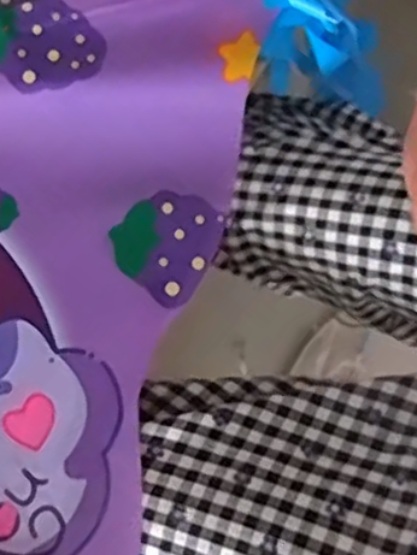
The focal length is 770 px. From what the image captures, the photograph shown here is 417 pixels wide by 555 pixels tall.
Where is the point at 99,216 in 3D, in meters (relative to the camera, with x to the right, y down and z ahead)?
(-0.071, -0.041, 0.503)

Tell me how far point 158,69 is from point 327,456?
26.7 cm

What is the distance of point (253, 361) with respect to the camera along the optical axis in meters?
0.960

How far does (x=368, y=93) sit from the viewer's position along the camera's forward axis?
69.9cm

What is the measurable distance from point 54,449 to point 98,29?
27.1 cm

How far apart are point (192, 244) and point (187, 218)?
0.018 metres

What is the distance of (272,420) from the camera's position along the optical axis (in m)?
0.501

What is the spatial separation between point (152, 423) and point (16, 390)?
0.293 feet

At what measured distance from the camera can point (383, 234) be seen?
1.627 feet

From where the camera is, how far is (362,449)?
48.6 centimetres

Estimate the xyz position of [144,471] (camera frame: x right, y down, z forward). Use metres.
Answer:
(-0.040, 0.117, 0.497)

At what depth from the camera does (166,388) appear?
524mm

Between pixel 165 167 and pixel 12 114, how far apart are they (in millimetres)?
107

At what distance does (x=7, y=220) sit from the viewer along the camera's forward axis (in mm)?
503

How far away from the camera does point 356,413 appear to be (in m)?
0.496

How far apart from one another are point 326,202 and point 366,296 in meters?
0.069

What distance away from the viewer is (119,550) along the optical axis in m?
0.494

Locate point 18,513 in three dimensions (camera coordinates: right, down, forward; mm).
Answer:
(-116, 141, 492)
